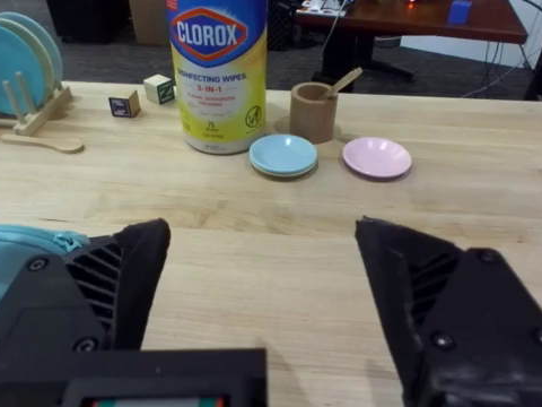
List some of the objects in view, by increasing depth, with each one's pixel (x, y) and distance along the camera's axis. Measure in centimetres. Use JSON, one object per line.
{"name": "disinfecting wipes canister", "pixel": [219, 46], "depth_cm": 41.7}
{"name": "wooden spoon", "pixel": [351, 76], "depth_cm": 46.2}
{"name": "light blue plate", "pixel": [274, 154], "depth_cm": 48.8}
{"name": "pink plate", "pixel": [369, 156], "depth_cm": 49.4}
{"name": "wooden cup", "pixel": [312, 119], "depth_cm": 50.7}
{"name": "wooden spoon", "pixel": [66, 146], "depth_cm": 50.9}
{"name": "wooden letter block", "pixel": [129, 106], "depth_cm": 56.3}
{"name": "wooden letter block", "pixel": [159, 89], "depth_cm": 59.4}

